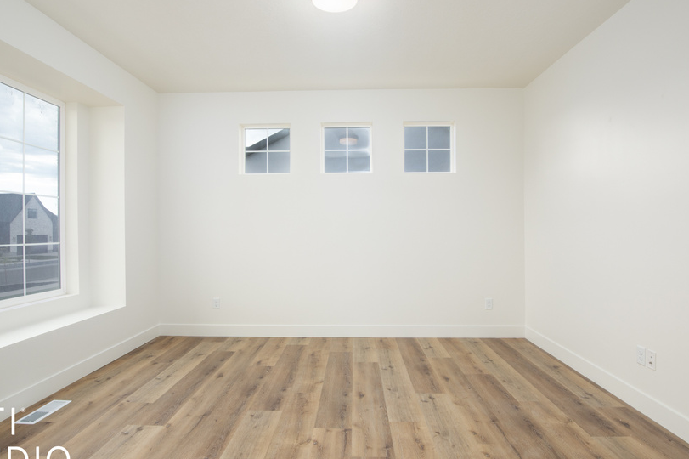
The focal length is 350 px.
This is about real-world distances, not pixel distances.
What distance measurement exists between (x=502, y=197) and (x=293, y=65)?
102 inches

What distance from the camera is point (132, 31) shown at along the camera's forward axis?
270 centimetres

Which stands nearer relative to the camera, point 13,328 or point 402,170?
point 13,328

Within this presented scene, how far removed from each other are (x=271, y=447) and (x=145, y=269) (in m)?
2.63

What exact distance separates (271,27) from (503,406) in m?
3.18

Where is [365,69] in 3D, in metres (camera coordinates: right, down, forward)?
(0.20, -1.54, 3.40)

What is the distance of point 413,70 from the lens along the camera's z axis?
3433 millimetres

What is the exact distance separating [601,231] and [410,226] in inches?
68.0

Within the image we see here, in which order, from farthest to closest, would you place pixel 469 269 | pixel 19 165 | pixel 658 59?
pixel 469 269
pixel 19 165
pixel 658 59

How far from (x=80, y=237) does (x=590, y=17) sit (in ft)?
15.1

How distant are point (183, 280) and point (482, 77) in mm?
3908

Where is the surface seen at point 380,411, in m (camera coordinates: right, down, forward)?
(0.23, 1.19, 2.30)

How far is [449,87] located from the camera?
391 cm

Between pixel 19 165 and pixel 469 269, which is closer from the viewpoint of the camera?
pixel 19 165

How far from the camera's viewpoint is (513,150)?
3934 mm

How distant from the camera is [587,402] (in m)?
2.44

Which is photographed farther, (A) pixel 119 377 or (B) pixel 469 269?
(B) pixel 469 269

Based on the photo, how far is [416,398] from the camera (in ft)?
8.19

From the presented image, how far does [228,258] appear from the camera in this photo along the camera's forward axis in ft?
13.0

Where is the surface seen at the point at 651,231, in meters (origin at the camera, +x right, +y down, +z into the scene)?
(1.96, 0.01, 2.29)

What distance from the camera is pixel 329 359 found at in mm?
3229

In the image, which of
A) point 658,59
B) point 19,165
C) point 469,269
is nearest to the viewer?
point 658,59

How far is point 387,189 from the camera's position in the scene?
3.95m
